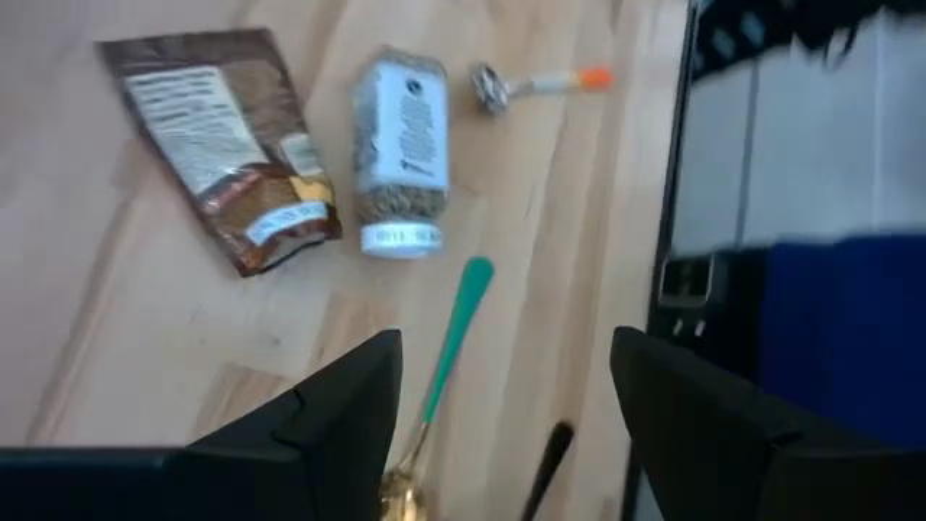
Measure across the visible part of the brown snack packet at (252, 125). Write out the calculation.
Physical size: about 7.1 cm
Opposite edges: (168, 163), (300, 105)
Apparent size = sqrt((300 - 168)^2 + (163 - 105)^2) = 144 px
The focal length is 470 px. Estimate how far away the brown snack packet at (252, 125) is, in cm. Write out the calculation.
Depth = focal length * physical size / apparent size = 470 * 7.1 / 144 = 23.2 cm
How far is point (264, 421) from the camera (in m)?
0.07
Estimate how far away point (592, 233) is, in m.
0.38
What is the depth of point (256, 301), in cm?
23.7
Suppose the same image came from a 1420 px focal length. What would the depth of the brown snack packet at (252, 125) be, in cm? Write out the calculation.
Depth = focal length * physical size / apparent size = 1420 * 7.1 / 144 = 70.0 cm
